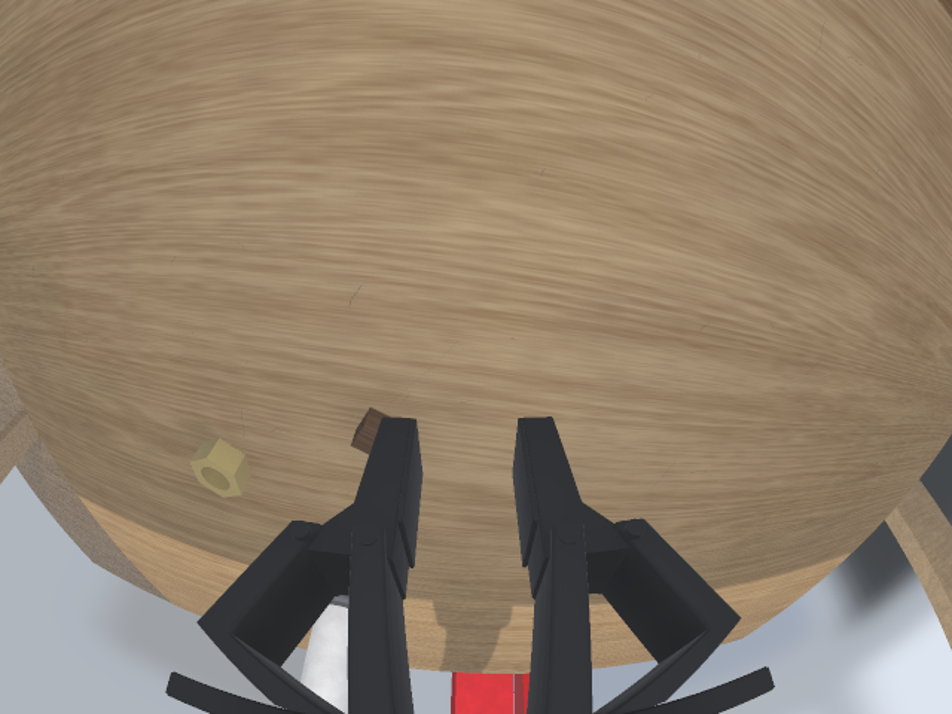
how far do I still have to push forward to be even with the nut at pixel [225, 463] 6.9cm
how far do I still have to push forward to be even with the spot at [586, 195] 8.0cm
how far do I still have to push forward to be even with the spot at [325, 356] 8.3cm
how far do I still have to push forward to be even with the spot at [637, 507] 7.6cm
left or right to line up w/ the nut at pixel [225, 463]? Left
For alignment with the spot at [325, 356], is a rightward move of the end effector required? No
